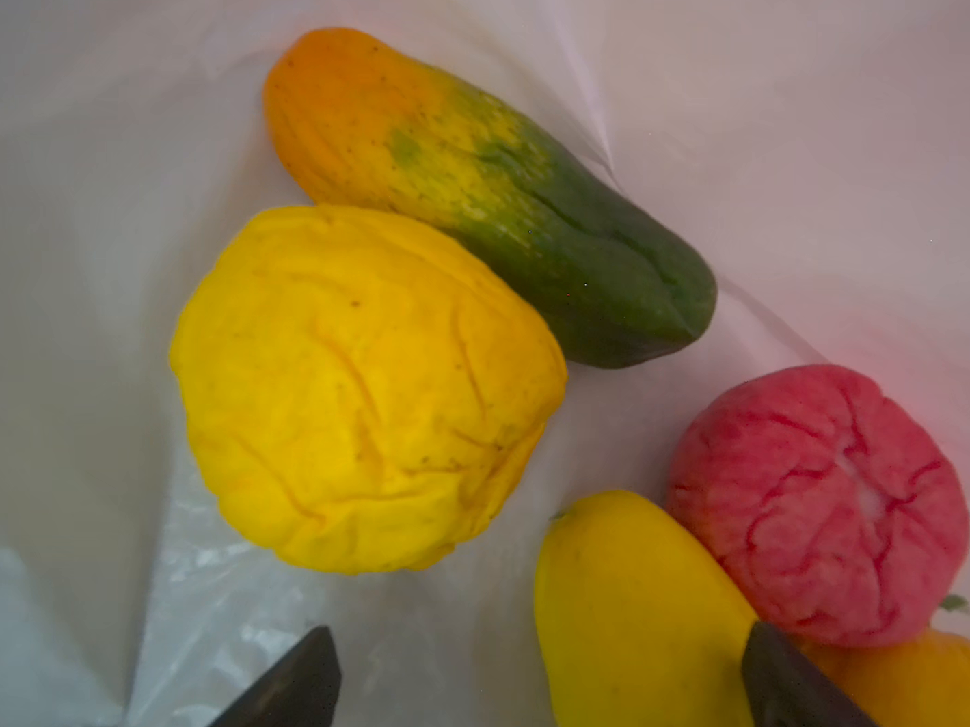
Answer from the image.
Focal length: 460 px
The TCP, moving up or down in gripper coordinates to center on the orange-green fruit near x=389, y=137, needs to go 89 mm up.
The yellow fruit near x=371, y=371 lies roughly 64 mm from the fingertips.
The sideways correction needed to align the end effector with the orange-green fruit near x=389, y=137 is 34 mm to the left.
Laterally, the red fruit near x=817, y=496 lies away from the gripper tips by 70 mm to the right.
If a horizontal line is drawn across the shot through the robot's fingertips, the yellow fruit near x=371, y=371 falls above it.
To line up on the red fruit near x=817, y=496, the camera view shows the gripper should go up.
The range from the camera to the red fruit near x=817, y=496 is 114 mm.
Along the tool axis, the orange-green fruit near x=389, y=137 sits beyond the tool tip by 57 mm.
